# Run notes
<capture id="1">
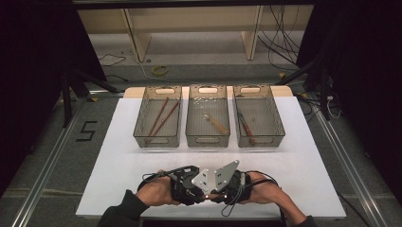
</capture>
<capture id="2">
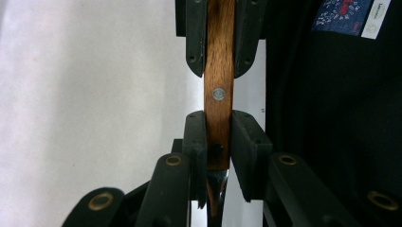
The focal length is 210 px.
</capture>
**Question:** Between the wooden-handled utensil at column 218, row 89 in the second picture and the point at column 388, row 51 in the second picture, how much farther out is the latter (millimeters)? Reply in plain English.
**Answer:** 96mm more distance.

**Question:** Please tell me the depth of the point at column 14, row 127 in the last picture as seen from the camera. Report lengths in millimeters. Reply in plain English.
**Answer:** The point at column 14, row 127 in the last picture sits about 158mm away.

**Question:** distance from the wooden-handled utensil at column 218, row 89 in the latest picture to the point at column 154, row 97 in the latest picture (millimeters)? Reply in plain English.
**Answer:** Around 86mm, point to point.

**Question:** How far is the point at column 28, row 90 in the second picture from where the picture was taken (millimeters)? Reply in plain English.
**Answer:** I'd estimate 162mm.

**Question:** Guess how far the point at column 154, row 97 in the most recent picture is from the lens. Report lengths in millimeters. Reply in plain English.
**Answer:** Approximately 160mm.

